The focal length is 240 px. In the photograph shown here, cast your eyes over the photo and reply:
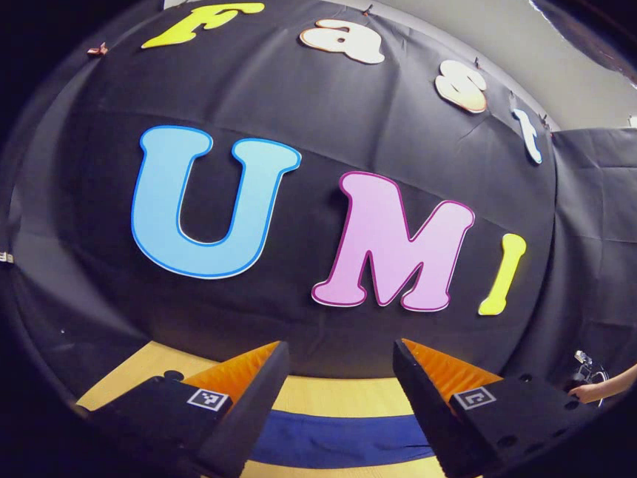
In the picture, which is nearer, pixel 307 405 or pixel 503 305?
pixel 307 405

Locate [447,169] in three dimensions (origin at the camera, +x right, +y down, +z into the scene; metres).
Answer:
(0.295, -0.183, 0.463)

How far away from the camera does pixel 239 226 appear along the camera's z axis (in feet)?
1.31

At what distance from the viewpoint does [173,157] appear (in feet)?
1.16

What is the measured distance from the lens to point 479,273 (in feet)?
1.70

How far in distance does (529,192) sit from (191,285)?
3.166ft

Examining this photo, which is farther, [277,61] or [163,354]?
[163,354]

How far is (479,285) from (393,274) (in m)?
0.30

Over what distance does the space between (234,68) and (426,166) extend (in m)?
0.49

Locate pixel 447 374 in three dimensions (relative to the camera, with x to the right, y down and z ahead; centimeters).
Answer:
(6.1, 7.7, 8.6)

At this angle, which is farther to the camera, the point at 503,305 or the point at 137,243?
the point at 503,305

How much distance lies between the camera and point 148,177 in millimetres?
349

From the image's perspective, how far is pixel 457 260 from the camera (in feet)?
1.62

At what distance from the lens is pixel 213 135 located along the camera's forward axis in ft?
1.20

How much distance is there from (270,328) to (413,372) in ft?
1.38

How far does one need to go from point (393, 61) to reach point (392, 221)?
479 mm

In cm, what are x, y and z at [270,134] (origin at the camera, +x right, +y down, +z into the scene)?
(-9.2, -21.6, 38.9)

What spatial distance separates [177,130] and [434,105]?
1.912 ft

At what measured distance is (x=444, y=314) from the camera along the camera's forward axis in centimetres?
52.4

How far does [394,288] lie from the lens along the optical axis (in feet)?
1.53

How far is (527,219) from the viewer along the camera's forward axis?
531 mm
